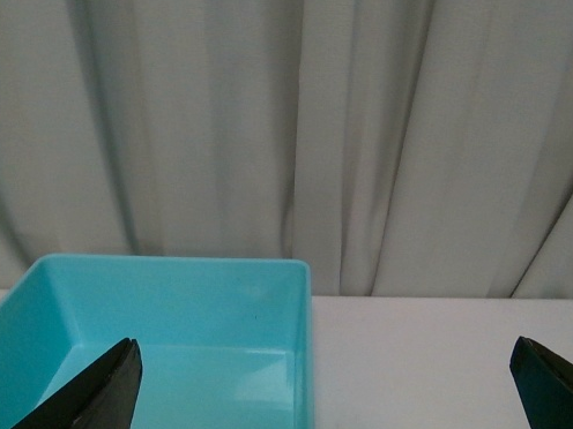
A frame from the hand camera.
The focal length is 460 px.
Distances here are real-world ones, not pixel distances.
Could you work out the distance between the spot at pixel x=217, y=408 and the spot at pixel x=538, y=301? Around 394 millimetres.
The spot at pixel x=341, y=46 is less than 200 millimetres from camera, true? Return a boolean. False
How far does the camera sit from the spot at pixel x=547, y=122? Around 422 millimetres.
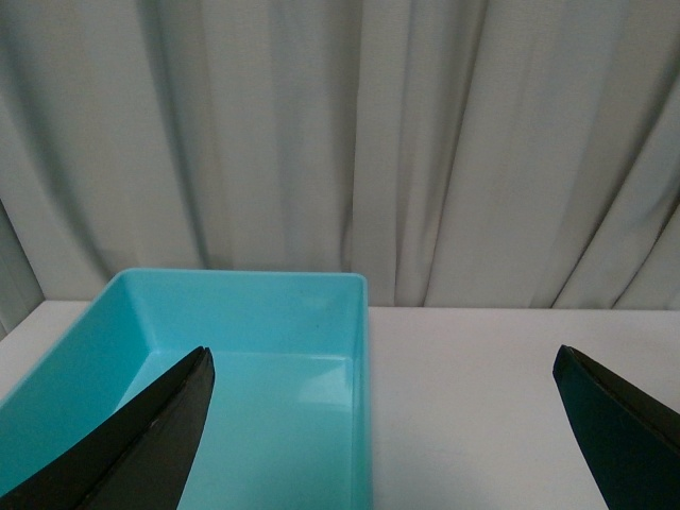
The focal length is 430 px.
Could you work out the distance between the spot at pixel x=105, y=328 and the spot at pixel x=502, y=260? Around 423 millimetres.
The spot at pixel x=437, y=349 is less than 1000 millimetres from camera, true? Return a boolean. True
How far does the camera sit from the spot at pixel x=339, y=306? Around 429 millimetres.
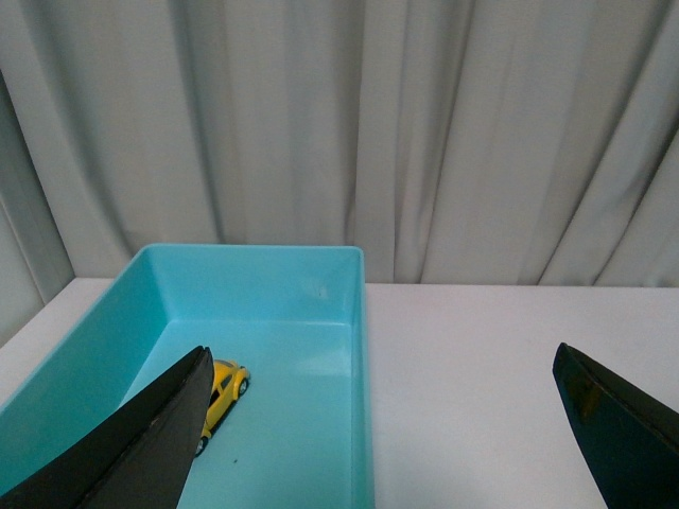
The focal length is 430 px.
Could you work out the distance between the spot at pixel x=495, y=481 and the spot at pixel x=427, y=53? Around 373 millimetres.
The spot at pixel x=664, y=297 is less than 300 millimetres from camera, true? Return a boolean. False
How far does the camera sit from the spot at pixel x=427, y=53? Around 379 millimetres.
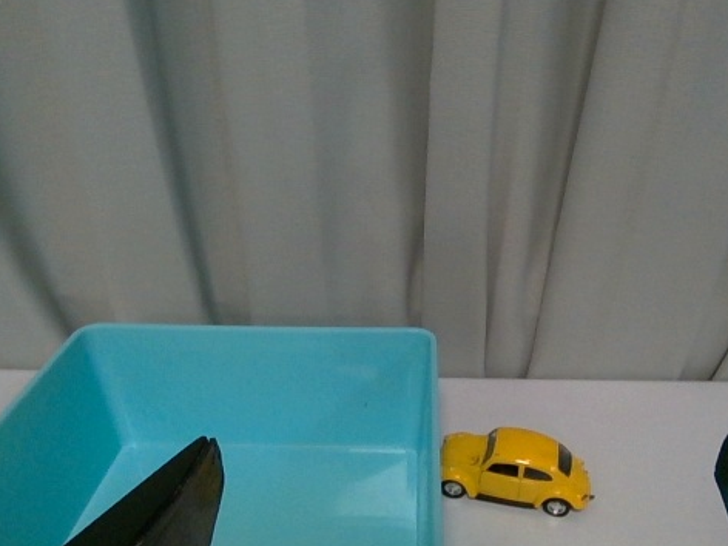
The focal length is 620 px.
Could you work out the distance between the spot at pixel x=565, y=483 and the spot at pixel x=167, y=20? Around 390 millimetres.
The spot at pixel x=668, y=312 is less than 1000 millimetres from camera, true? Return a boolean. True
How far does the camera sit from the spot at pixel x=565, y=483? Around 381 millimetres.
